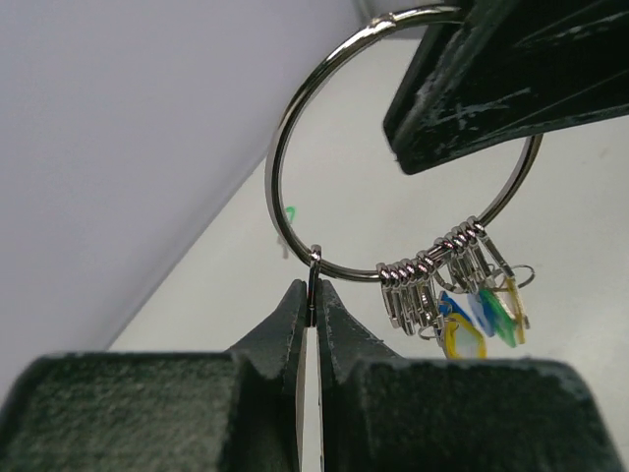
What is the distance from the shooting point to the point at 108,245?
2.136ft

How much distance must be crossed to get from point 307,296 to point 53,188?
1.953 feet

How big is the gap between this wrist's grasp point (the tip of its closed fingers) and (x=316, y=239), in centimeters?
45.6

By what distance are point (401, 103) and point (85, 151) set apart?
60.7 centimetres

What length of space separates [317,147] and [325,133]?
1.36 inches

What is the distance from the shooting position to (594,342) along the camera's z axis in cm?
37.7

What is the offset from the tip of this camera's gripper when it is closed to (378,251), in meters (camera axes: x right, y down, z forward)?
(0.090, -0.002, 0.394)

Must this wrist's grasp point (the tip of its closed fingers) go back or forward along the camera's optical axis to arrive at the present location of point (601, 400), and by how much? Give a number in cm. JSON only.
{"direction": "forward", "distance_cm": 20.1}

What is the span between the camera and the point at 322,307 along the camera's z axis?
0.360 feet

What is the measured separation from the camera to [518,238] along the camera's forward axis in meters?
0.465

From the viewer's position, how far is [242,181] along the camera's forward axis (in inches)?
30.25

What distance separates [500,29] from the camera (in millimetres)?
84

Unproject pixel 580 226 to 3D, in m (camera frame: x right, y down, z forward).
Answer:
(0.306, -0.015, 0.440)

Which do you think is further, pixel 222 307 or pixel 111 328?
pixel 111 328

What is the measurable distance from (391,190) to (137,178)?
422mm

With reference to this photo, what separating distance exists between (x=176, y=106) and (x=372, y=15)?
1.650 feet

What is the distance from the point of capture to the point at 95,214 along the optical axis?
2.033 feet

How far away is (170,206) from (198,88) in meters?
0.216

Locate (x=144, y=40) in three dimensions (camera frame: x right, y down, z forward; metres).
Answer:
(-0.259, -0.304, 0.582)

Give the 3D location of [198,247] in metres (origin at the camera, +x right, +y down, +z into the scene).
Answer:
(-0.218, 0.014, 0.720)

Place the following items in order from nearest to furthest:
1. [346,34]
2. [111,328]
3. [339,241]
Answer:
[339,241]
[111,328]
[346,34]

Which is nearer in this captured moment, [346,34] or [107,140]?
[107,140]

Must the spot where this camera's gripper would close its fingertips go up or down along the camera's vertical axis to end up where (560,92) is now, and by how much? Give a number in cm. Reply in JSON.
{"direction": "up", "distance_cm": 5.4}

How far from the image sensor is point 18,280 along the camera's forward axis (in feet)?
1.884

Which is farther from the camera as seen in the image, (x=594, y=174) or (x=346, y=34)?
(x=346, y=34)

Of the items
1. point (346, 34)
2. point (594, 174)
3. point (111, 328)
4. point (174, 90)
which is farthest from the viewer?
point (346, 34)

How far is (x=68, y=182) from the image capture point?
1.890 ft
